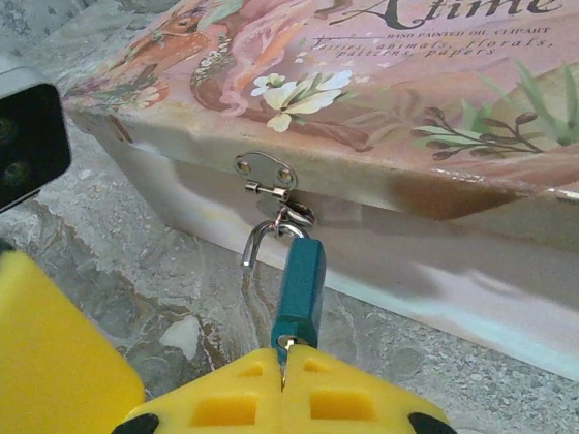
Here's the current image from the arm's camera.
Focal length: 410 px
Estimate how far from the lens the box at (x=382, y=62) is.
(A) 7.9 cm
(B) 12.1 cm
(B)
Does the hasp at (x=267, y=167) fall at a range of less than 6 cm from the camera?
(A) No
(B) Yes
(A)
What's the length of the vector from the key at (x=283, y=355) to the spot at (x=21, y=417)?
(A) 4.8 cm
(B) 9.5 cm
(A)
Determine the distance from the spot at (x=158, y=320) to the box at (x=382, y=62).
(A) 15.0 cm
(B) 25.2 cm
(A)
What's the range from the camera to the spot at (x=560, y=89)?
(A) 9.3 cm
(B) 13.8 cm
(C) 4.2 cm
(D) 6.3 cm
(A)
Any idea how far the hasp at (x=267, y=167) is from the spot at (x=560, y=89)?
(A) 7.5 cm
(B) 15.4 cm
(A)
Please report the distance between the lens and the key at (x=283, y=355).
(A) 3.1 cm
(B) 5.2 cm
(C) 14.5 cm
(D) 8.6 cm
(D)
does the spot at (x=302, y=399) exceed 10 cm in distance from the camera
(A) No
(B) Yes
(A)
